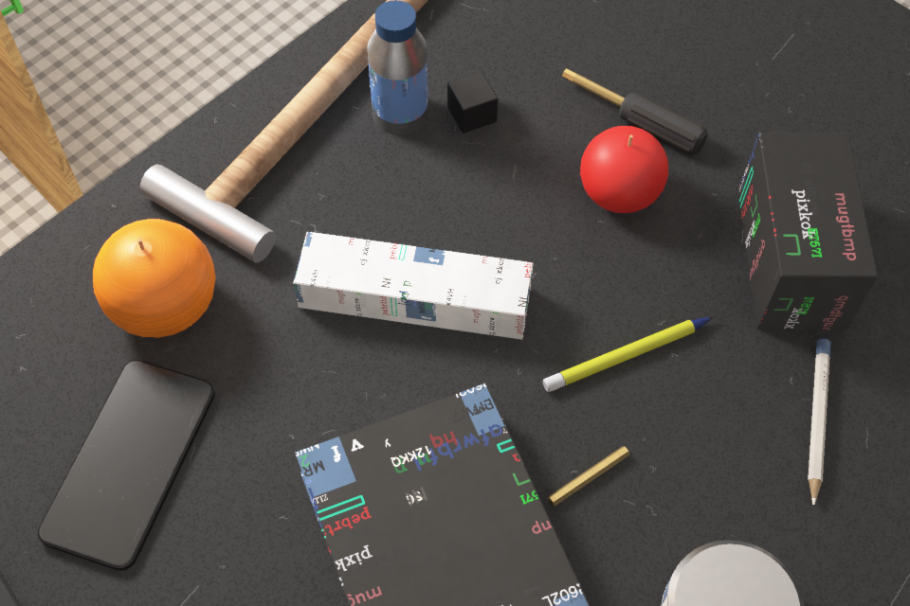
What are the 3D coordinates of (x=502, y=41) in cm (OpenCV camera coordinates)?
(4.0, -22.2, 102.5)

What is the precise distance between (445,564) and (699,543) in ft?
0.57

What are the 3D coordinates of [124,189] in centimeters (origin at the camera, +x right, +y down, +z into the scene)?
(-25.8, -8.8, 94.5)

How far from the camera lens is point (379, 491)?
0.78 metres

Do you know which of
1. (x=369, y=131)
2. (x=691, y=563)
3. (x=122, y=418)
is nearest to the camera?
(x=691, y=563)

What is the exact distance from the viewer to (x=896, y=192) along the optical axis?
948mm

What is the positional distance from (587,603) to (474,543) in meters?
0.08

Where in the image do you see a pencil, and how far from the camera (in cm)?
(819,417), 84.0 cm

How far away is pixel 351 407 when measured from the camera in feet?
2.79

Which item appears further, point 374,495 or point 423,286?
point 423,286

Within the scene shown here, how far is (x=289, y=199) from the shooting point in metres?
0.94

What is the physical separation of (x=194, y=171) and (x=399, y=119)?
0.17m

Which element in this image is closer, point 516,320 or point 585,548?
point 585,548

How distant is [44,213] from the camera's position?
2046 mm

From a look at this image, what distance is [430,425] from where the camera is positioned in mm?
807

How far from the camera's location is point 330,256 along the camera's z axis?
0.87m

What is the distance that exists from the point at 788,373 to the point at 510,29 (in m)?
0.38

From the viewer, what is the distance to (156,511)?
0.81 metres
